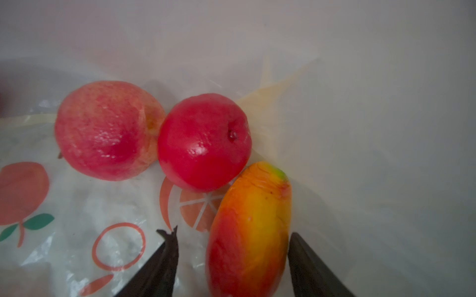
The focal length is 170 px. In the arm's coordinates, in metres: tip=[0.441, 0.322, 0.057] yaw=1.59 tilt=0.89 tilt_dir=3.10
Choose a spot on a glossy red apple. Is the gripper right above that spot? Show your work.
Glossy red apple: pixel (203, 143)
Spot straight below the gripper: (235, 242)
Error right in the image ≈ -0.020 m
Error up in the image ≈ 0.047 m
Image right, in the arm's axes = (cos(yaw), sin(yaw)) = (cos(1.59), sin(1.59)) = (-0.019, 1.000)
Image up, in the arm's axes = (-sin(yaw), cos(yaw)) = (-1.000, -0.019)
Move = error right × image right + error up × image up = -0.020 × (-0.019, 1.000) + 0.047 × (-1.000, -0.019) = (-0.047, -0.021) m
New position = tip + move = (0.441, 0.322) + (-0.047, -0.021) = (0.394, 0.301) m
Length of the move = √((-0.047)² + (-0.021)²) = 0.051 m
Lined up (within 0.02 m)? 0.051 ≥ 0.02, so no
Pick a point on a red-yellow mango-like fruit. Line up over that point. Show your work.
Red-yellow mango-like fruit: pixel (252, 226)
Spot straight below the gripper: (235, 242)
Error right in the image ≈ 0.007 m
Error up in the image ≈ 0.008 m
Image right, in the arm's axes = (cos(yaw), sin(yaw)) = (cos(1.59), sin(1.59)) = (-0.019, 1.000)
Image up, in the arm's axes = (-sin(yaw), cos(yaw)) = (-1.000, -0.019)
Move = error right × image right + error up × image up = 0.007 × (-0.019, 1.000) + 0.008 × (-1.000, -0.019) = (-0.008, 0.007) m
New position = tip + move = (0.441, 0.322) + (-0.008, 0.007) = (0.433, 0.329) m
Length of the move = √((-0.008)² + 0.007²) = 0.011 m
Lined up before the move (within 0.02 m)? 0.011 < 0.02, so yes
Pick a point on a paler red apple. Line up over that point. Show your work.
Paler red apple: pixel (108, 130)
Spot straight below the gripper: (235, 242)
Error right in the image ≈ -0.074 m
Error up in the image ≈ 0.052 m
Image right, in the arm's axes = (cos(yaw), sin(yaw)) = (cos(1.59), sin(1.59)) = (-0.019, 1.000)
Image up, in the arm's axes = (-sin(yaw), cos(yaw)) = (-1.000, -0.019)
Move = error right × image right + error up × image up = -0.074 × (-0.019, 1.000) + 0.052 × (-1.000, -0.019) = (-0.051, -0.075) m
New position = tip + move = (0.441, 0.322) + (-0.051, -0.075) = (0.390, 0.247) m
Length of the move = √((-0.051)² + (-0.075)²) = 0.091 m
Lined up before the move (within 0.02 m)? 0.091 ≥ 0.02, so no
